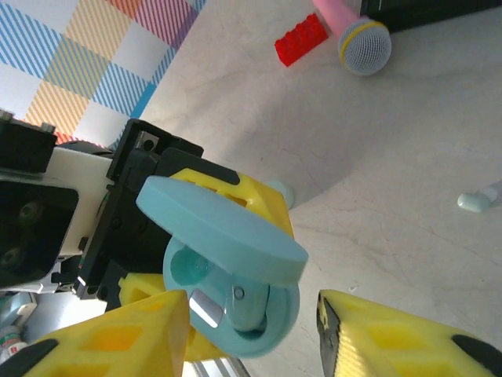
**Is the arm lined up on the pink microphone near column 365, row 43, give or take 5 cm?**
no

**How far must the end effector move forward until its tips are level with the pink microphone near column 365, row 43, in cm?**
27.1 cm

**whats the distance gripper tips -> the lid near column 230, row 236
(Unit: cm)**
3.0 cm

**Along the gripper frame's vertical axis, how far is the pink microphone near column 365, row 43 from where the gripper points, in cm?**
6.8 cm up

